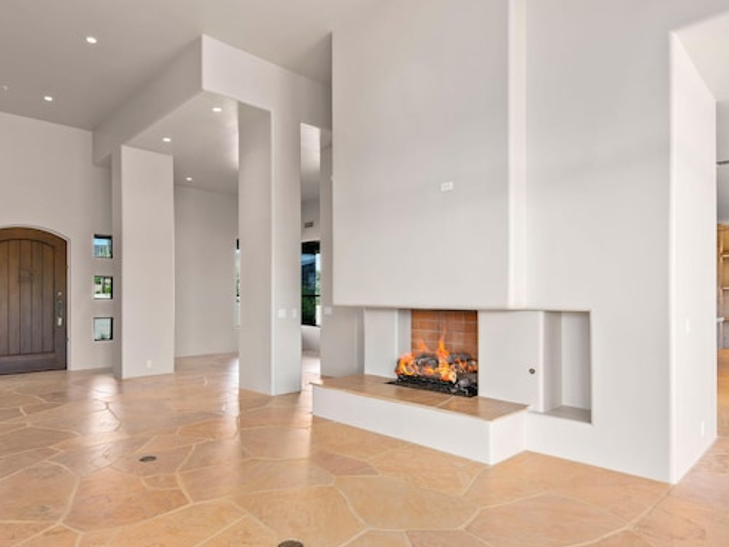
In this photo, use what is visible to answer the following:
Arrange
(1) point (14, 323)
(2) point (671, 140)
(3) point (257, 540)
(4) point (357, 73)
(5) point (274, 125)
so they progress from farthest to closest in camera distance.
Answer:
(1) point (14, 323), (5) point (274, 125), (4) point (357, 73), (2) point (671, 140), (3) point (257, 540)

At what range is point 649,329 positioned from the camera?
156 inches

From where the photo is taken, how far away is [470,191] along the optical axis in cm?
466

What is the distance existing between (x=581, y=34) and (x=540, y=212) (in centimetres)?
149

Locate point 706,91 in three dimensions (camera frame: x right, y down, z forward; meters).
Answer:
(3.06, -1.63, 4.73)

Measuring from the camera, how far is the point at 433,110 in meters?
4.97

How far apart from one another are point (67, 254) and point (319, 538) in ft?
27.6

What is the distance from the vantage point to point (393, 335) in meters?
6.03

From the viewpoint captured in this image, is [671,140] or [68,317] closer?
[671,140]

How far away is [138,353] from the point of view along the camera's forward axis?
8.38 meters

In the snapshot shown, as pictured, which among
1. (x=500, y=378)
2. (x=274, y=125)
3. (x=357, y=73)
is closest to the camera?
(x=500, y=378)

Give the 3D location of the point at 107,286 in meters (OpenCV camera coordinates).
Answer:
(-5.04, 0.26, 9.53)

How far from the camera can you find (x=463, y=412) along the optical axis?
14.4 feet

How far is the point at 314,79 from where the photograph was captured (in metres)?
7.37

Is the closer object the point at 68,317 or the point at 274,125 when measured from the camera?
the point at 274,125

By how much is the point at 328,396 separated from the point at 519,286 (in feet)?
7.84

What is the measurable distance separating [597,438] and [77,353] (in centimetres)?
874

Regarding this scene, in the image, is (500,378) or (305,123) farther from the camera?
(305,123)

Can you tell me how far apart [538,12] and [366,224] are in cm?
252

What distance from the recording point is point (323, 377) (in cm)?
856

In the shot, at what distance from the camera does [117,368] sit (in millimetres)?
8304

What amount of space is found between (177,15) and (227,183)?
5458 millimetres

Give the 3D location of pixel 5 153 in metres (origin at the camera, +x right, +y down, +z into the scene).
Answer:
(-6.23, -2.08, 8.39)
